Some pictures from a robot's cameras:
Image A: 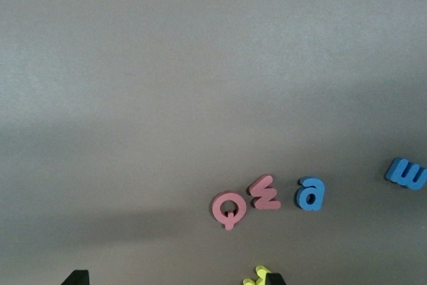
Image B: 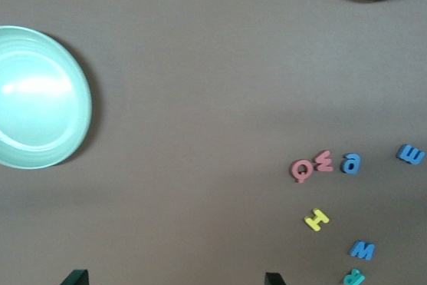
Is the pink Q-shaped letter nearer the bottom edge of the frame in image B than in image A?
No

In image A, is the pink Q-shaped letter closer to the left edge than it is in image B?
Yes

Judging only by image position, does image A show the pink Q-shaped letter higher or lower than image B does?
Lower

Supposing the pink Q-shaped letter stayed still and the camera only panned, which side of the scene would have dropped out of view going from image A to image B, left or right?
Right

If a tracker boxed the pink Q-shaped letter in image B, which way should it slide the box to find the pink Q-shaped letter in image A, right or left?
Left

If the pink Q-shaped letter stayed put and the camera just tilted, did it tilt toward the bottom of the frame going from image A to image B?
Yes

